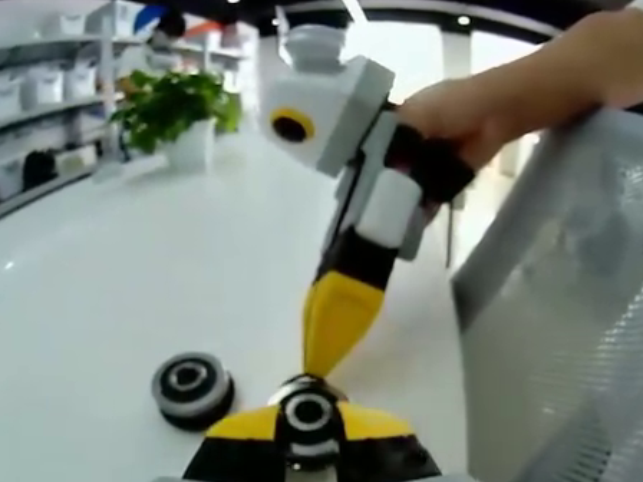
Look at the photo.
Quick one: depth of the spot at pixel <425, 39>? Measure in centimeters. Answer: The depth is 395.1cm.
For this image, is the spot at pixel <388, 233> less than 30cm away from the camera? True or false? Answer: true
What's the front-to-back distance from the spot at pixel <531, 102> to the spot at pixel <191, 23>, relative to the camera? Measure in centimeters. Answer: Depth difference is 276.1cm.
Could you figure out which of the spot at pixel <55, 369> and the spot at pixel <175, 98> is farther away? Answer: The spot at pixel <175, 98>, it's more distant.
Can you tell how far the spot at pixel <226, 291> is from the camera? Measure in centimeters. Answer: Looks like 23.6cm.
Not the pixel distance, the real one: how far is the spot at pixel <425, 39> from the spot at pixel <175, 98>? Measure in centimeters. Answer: Approximately 488.4cm.
